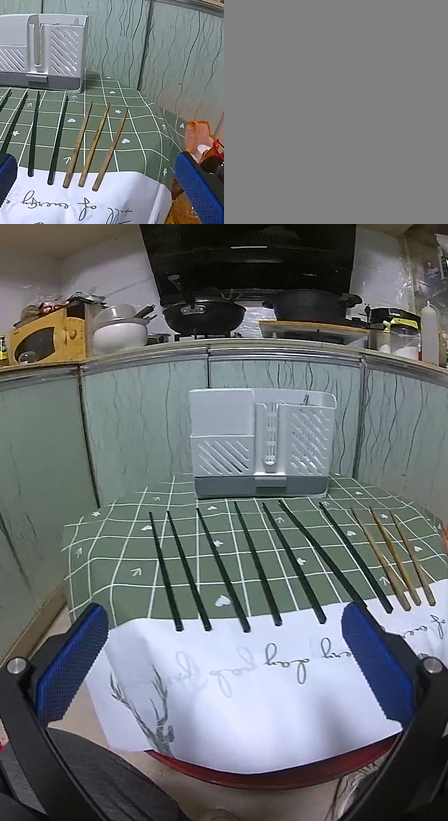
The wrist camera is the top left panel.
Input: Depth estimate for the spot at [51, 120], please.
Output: roughly 35.9 centimeters
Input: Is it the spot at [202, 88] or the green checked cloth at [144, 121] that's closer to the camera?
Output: the green checked cloth at [144, 121]
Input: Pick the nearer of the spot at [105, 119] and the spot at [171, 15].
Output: the spot at [105, 119]
